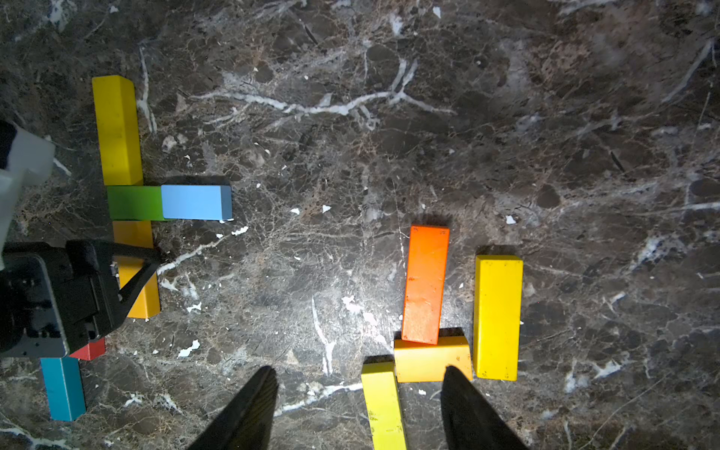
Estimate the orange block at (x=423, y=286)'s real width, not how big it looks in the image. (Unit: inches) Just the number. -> 1.1
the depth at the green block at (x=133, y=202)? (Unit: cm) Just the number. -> 23.5
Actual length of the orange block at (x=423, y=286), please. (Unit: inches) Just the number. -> 3.5
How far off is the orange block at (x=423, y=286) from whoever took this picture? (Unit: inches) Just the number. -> 7.9
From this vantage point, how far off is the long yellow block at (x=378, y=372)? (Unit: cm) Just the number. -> 21.7
